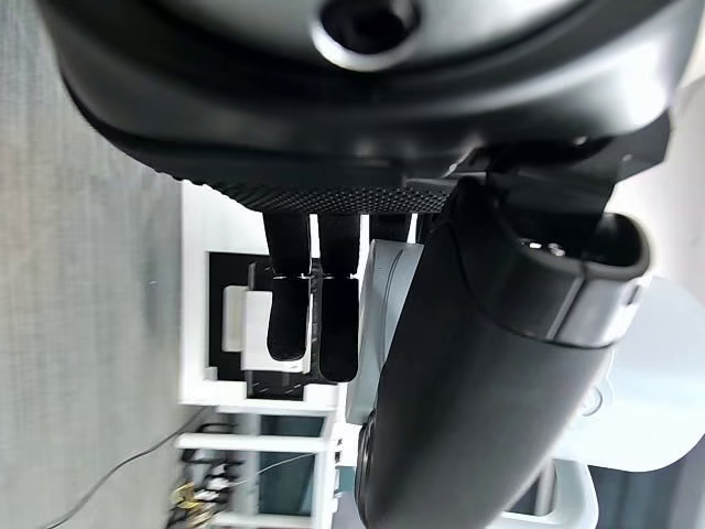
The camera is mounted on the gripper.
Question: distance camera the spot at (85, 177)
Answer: The depth is 92.4 cm.

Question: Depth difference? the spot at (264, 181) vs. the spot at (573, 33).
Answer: The spot at (264, 181) is 2.4 cm farther back.

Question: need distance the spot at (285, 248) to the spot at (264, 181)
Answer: ~7.2 cm

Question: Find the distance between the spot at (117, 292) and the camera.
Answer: Looks like 106.0 cm.

